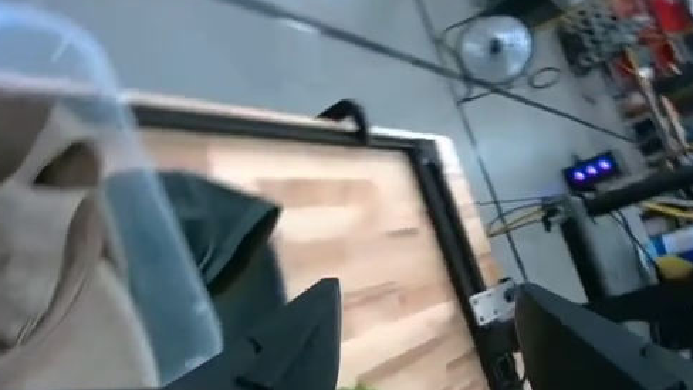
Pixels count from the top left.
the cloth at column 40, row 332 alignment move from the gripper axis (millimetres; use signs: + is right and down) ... -198, 83
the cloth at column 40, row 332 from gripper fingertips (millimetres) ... 241
